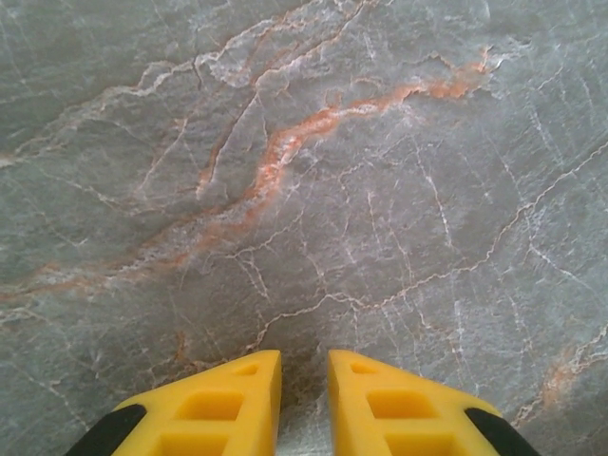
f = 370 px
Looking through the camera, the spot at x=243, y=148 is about 9.5 cm away.
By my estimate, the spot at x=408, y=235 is 10.7 cm from the camera.
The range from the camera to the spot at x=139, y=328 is 8.8 cm.
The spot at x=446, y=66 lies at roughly 11.1 cm from the camera.
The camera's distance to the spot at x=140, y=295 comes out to 8.8 cm.
